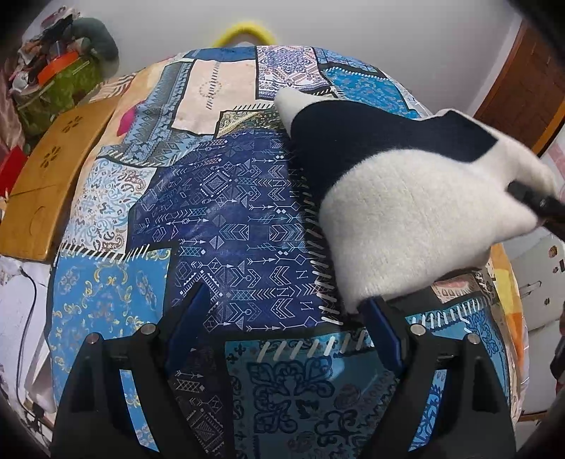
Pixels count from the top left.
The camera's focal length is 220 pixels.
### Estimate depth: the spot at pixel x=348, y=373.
10.0 cm

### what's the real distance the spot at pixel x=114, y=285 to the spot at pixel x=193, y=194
12.7 cm

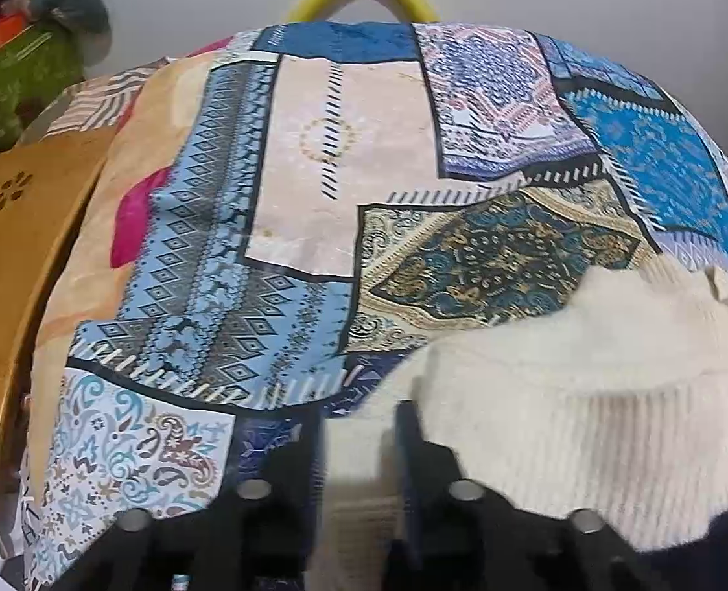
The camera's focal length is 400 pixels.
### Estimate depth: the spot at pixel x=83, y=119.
50.6 cm

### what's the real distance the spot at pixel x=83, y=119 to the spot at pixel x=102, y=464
62.0 cm

